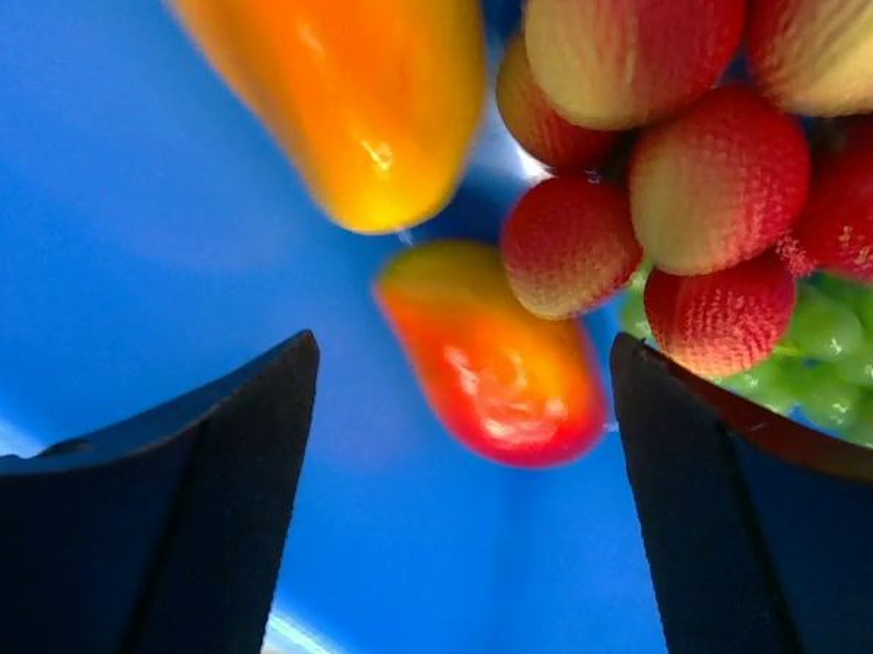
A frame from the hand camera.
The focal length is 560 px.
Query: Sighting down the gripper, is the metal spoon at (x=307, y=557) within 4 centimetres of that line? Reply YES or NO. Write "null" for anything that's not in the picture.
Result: null
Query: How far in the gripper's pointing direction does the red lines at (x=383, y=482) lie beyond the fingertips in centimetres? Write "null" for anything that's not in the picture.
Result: null
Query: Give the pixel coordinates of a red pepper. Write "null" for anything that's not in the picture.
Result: (x=494, y=364)
